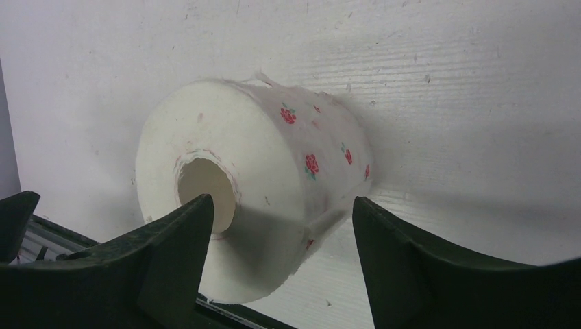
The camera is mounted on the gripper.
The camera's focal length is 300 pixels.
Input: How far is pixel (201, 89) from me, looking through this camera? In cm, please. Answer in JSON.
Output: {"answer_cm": 13.6}
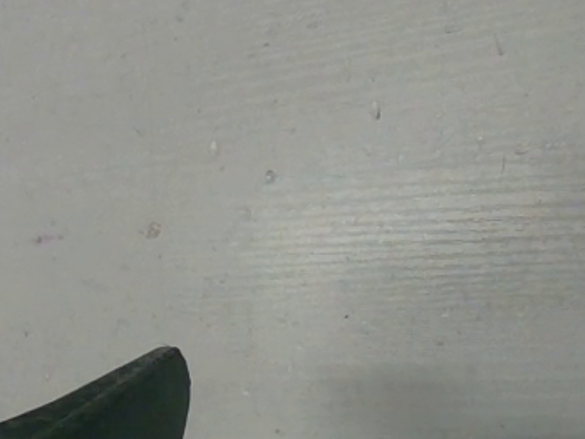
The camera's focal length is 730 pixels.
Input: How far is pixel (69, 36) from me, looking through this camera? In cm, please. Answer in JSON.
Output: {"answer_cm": 26.3}
